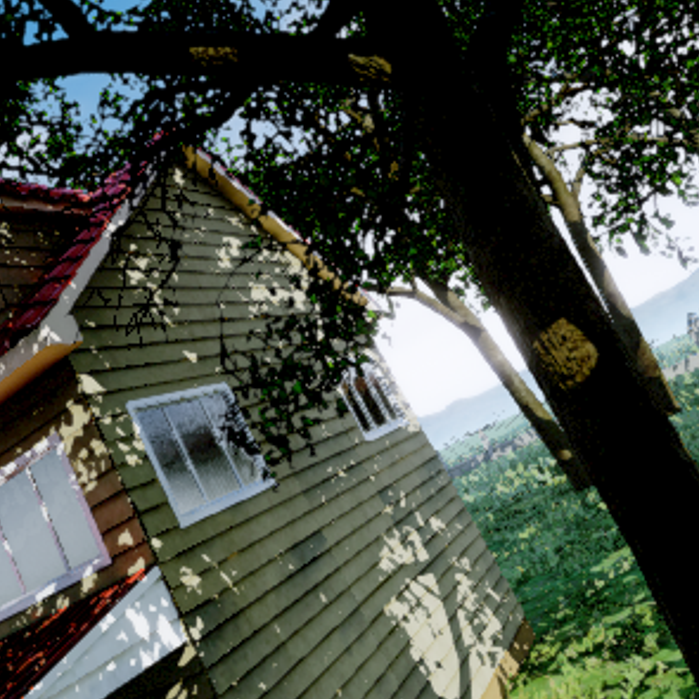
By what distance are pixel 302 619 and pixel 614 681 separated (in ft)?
15.4

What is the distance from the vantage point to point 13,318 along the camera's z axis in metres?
7.37

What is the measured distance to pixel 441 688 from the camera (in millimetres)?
10209

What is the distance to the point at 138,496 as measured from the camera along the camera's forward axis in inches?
280

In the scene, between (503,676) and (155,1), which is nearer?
(155,1)

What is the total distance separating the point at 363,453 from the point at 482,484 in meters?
25.9

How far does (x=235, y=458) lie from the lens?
29.2ft

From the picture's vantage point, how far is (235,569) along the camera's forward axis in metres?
7.84

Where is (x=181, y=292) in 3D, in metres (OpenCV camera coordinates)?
(-2.23, -0.73, 9.60)

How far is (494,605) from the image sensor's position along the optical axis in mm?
12947

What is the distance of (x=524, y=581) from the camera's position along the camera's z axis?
58.1 ft

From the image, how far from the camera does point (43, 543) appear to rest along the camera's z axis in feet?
24.7

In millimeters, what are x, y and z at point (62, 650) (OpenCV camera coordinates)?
(-2229, 2323, 5635)

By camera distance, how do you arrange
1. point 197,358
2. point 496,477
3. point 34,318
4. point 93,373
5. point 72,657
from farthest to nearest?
point 496,477 → point 197,358 → point 93,373 → point 34,318 → point 72,657

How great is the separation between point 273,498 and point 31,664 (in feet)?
12.1

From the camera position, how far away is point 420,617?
35.0 ft

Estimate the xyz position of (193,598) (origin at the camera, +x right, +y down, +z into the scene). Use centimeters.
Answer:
(-152, 235, 709)

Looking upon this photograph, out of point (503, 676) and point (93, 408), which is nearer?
point (93, 408)

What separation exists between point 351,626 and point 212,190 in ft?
22.2

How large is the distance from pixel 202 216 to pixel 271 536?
502 cm

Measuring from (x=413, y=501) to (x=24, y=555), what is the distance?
643cm

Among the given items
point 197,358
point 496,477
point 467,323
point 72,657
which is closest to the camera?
point 72,657

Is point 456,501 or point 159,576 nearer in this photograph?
point 159,576
